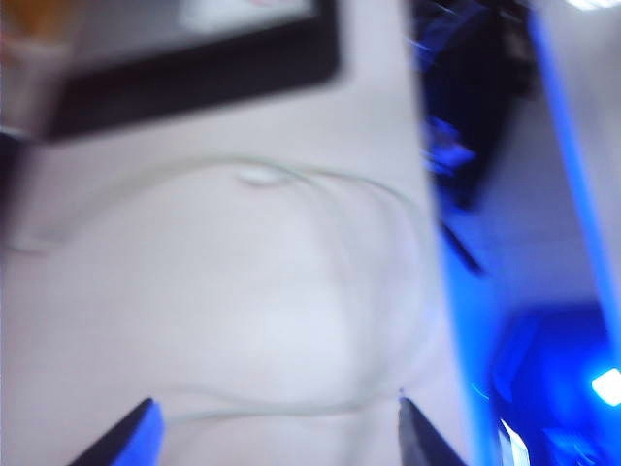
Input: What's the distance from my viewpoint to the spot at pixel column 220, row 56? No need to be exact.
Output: 36 centimeters
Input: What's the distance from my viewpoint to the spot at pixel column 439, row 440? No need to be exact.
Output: 8 centimeters
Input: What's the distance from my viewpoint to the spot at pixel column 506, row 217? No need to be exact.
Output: 98 centimeters
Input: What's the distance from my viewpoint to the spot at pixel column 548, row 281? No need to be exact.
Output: 89 centimeters
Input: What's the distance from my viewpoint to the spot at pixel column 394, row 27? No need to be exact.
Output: 33 centimeters
